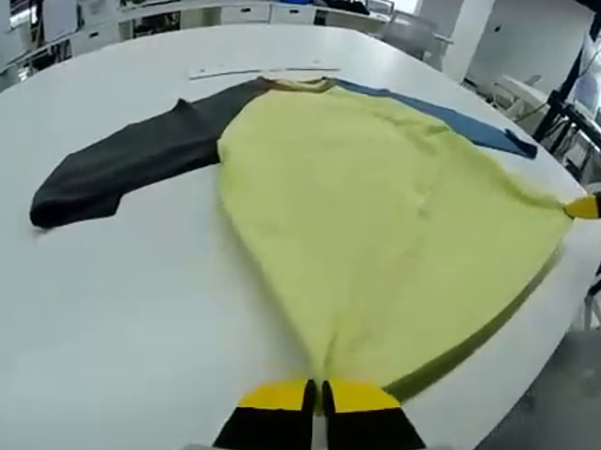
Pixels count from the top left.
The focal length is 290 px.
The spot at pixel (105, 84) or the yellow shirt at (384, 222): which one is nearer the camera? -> yellow shirt at (384, 222)
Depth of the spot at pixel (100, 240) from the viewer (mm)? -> 196
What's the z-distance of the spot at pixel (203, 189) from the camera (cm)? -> 24.3
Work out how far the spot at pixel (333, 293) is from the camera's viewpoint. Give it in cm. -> 17.2
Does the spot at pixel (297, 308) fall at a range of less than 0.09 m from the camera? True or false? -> False.
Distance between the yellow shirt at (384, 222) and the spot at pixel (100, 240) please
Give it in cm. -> 23.0
